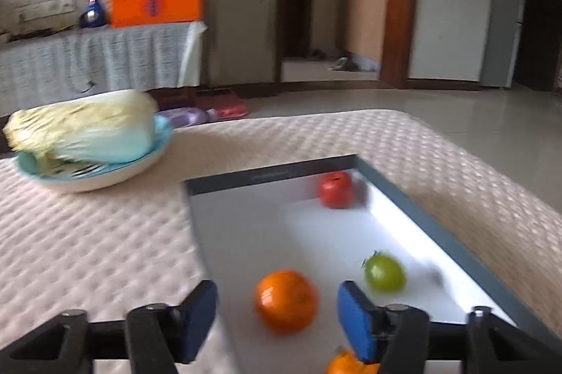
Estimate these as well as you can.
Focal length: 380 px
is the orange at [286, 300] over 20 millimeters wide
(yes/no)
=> yes
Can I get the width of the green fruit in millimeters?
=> It's about 25 millimeters across.
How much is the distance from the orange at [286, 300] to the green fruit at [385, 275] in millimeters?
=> The distance is about 73 millimeters.
